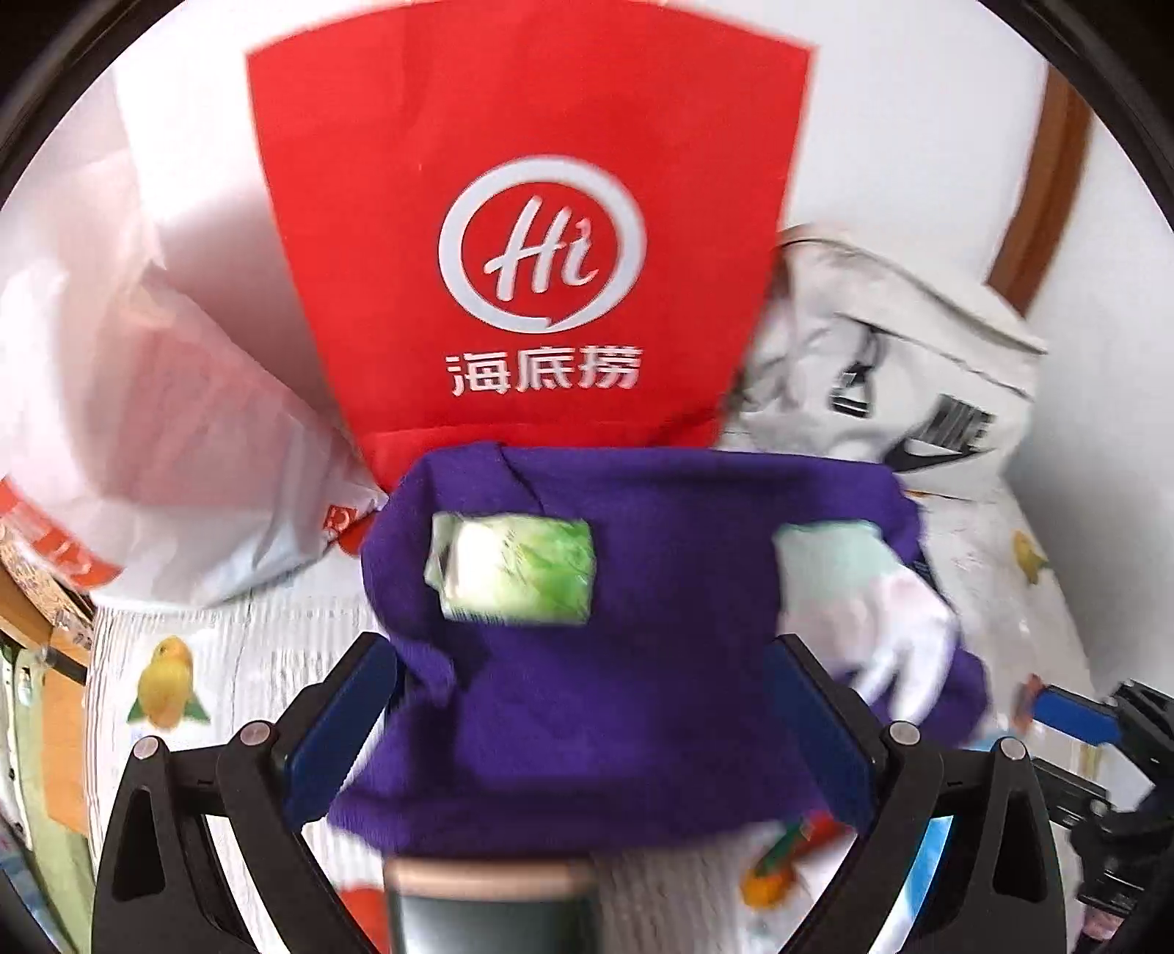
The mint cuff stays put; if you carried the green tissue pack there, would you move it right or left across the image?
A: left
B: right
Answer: B
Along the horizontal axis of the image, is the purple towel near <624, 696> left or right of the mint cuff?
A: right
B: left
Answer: B
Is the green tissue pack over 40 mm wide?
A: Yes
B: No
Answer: A
